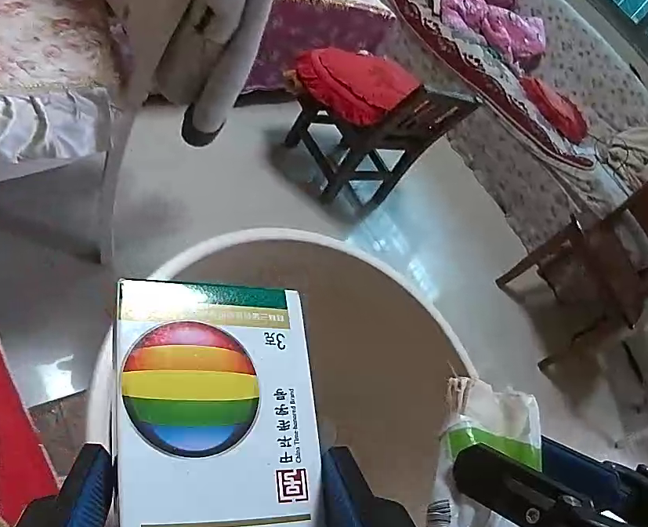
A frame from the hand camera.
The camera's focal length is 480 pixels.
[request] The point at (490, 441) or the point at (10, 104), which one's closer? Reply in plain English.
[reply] The point at (490, 441), it seems.
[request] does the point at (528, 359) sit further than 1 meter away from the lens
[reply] yes
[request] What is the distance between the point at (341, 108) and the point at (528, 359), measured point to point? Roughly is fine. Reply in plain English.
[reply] Close to 1.1 meters.
